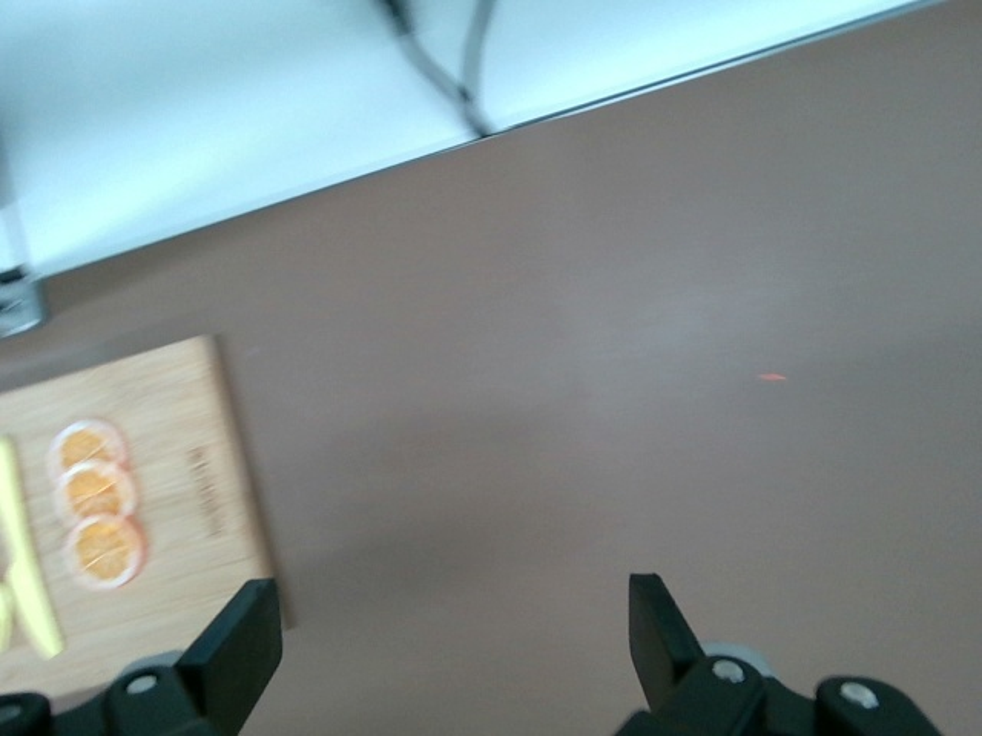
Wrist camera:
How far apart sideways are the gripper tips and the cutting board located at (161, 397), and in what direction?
Left 9.9 inches.
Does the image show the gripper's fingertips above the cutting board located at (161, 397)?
No.
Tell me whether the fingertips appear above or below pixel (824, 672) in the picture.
Above.
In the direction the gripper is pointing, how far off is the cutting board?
About 12.3 inches.
